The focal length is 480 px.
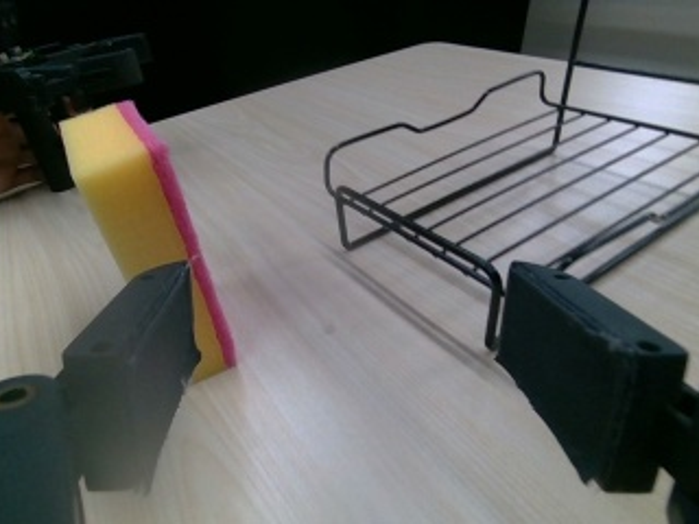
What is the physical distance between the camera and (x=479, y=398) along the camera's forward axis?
19.7 cm

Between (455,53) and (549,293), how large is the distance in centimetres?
60.6

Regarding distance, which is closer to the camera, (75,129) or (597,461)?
(597,461)

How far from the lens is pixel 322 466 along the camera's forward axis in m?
0.175

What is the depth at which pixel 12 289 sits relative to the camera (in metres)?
0.278

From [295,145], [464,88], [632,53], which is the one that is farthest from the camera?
[632,53]

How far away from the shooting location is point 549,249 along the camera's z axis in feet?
0.894

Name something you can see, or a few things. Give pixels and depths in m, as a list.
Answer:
- sponge (132,197): 0.152 m
- rack (542,164): 0.354 m

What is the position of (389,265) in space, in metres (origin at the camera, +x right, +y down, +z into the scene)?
(0.022, 0.002, 0.271)

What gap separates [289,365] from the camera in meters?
0.215

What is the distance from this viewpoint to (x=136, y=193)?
0.499 ft

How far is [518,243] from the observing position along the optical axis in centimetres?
27.7

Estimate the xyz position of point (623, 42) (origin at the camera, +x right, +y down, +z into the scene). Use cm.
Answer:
(72.2, -58.3, 132.5)

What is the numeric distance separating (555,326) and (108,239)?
0.139 metres

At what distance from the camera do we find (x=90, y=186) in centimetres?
14.4

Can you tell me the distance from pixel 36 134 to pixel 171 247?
0.290 metres

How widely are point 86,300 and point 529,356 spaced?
0.256 m

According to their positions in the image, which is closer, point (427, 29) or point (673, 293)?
point (673, 293)
